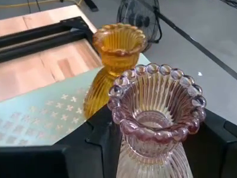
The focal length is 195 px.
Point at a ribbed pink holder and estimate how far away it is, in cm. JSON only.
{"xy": [155, 111], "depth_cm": 9.7}
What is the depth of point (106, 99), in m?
0.170
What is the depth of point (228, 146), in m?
0.057
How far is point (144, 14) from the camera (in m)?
1.615
